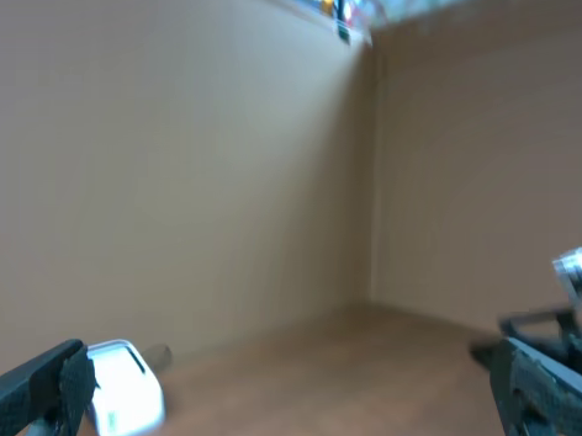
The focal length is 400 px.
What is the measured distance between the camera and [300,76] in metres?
0.93

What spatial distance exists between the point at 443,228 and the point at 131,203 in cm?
72.8

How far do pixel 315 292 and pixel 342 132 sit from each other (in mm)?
424

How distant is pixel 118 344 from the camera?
0.62 meters

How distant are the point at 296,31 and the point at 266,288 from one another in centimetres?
58.9

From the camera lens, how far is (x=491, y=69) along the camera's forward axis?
2.869 ft

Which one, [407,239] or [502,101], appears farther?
[407,239]

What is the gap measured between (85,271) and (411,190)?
0.79 meters

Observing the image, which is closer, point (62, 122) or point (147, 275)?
point (62, 122)

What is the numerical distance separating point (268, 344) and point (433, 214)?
52.2 centimetres

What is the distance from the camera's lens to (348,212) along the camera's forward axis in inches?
43.22

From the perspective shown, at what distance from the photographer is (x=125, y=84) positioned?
0.65m

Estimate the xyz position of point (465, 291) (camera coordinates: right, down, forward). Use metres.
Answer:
(0.425, 0.179, 0.968)

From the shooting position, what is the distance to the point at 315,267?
1.02 m

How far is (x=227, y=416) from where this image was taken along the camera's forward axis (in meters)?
0.59

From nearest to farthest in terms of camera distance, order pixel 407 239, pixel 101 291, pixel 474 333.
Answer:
pixel 101 291, pixel 474 333, pixel 407 239

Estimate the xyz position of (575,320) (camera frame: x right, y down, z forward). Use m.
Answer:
(0.294, 0.106, 0.407)

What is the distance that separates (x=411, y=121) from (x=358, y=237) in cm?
34.5

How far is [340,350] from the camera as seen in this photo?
2.700ft

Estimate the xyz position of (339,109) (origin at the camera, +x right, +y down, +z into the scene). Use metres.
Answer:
(0.127, -0.283, 1.037)

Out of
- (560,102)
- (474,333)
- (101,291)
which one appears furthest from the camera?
(474,333)

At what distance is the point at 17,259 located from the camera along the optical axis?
566mm

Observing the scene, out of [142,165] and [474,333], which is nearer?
[142,165]
